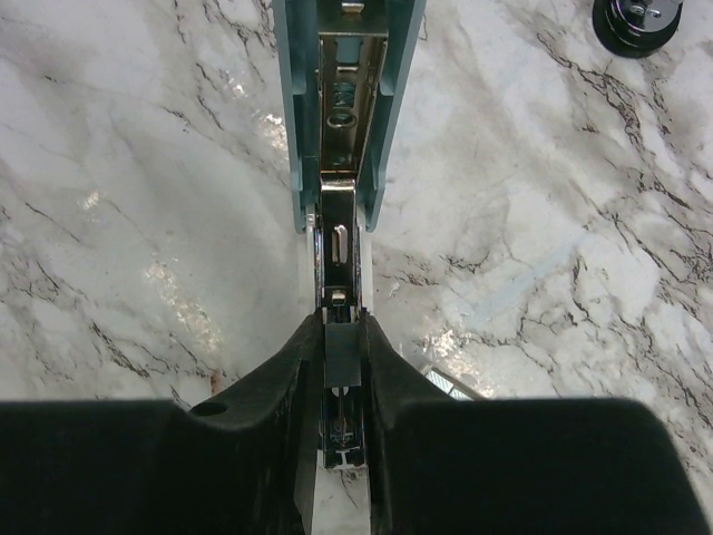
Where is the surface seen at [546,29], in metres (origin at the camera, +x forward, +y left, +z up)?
(0.193, -0.084, 0.107)

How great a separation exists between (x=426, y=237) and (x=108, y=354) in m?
0.138

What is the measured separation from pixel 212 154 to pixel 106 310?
0.076m

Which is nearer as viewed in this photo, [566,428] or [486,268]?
[566,428]

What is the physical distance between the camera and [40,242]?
17.4 centimetres

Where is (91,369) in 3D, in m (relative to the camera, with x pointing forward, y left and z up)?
(0.174, 0.107, -0.040)

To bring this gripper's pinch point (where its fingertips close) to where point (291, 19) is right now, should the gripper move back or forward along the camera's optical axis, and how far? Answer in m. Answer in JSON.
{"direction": "back", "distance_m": 0.058}

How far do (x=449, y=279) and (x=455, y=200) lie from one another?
34mm

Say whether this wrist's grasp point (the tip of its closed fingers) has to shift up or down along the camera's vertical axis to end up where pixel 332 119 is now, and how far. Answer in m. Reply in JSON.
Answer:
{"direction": "up", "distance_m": 0.060}

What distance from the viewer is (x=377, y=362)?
0.333 feet

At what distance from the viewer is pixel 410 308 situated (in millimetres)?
185

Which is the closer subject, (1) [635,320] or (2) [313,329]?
(2) [313,329]

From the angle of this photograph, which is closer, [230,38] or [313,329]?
[313,329]

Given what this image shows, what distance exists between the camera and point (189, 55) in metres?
0.181

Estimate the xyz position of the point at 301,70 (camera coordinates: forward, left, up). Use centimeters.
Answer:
(10.1, 1.4, 4.6)

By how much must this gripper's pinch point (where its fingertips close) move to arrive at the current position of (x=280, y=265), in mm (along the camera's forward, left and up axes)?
(32, 27, 21)

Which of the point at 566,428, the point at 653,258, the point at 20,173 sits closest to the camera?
the point at 566,428

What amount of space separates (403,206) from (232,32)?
10.3 centimetres

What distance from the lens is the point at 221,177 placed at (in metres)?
0.180

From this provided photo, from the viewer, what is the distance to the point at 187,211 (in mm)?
179

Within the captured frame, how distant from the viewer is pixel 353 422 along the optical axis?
14.7cm

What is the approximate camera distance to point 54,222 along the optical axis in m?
0.175

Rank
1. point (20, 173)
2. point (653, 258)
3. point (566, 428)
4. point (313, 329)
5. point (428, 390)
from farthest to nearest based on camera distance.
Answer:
point (653, 258) > point (20, 173) > point (313, 329) > point (428, 390) > point (566, 428)

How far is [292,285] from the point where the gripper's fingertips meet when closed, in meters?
0.041

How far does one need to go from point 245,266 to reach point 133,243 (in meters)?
0.046

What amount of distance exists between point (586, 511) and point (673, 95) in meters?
0.232

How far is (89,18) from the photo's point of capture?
7.01 inches
